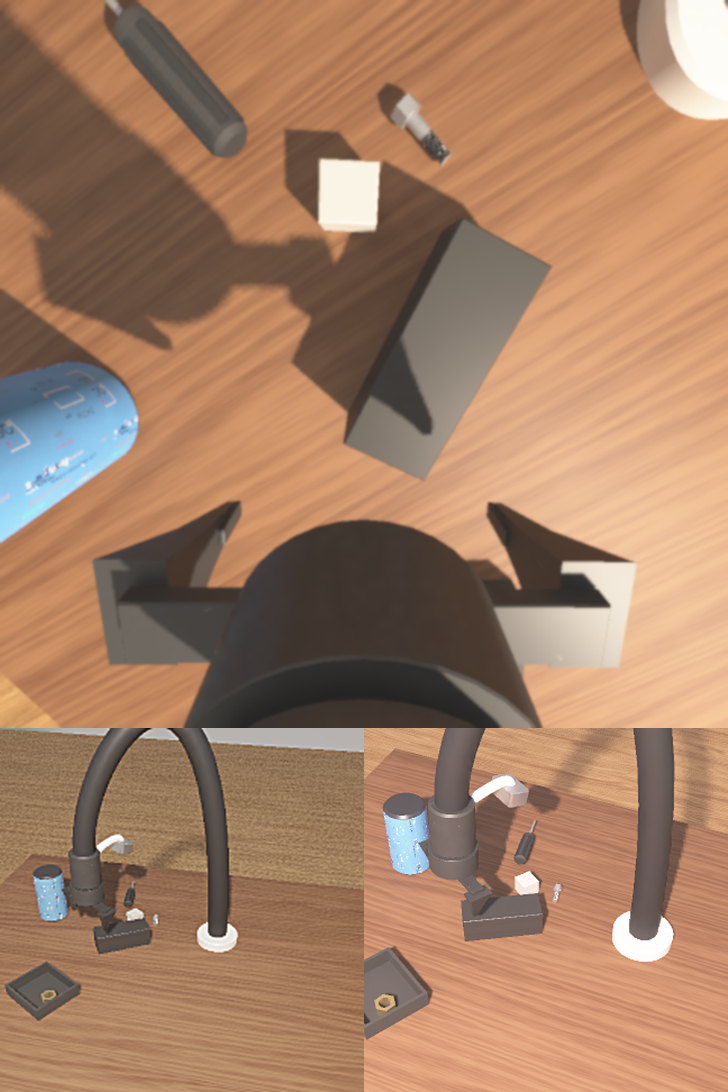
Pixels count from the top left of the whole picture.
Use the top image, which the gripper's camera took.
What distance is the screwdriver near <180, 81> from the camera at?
15.8 centimeters

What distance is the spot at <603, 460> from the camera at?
22.2 centimeters

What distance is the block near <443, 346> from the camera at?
16.2 centimeters

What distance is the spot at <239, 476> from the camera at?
22.6 centimeters

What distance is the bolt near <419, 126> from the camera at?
17.2 centimeters

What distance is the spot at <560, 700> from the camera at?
26.7 centimeters

